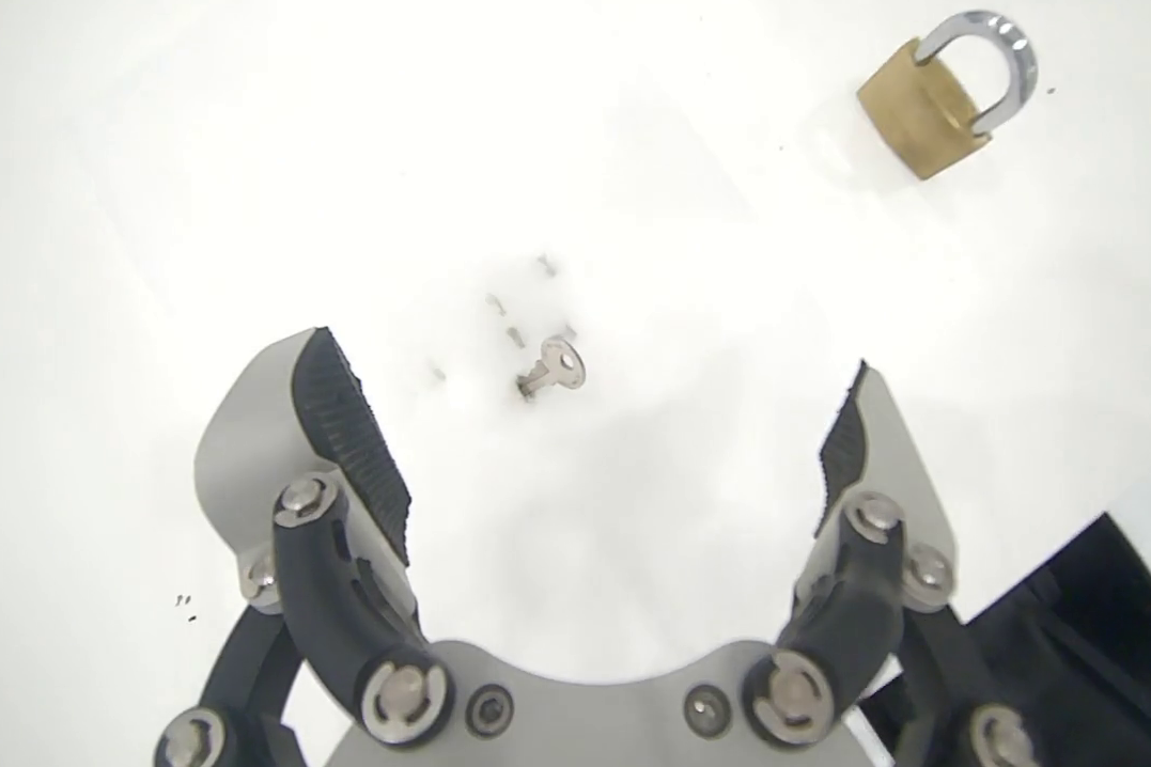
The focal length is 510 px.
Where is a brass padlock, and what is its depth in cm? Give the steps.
Location: (921, 109)
Edges: (881, 136), (1027, 39)
Span in pixels = sqrt((1027 - 881)^2 + (136 - 39)^2) = 175 px
Real span: about 6.0 cm
Distance from the camera = focal length * real span / span in pixels = 510 * 6.0 / 175 = 17.5 cm
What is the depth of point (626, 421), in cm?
19.2
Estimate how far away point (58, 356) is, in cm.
18.4
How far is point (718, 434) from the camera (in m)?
0.193
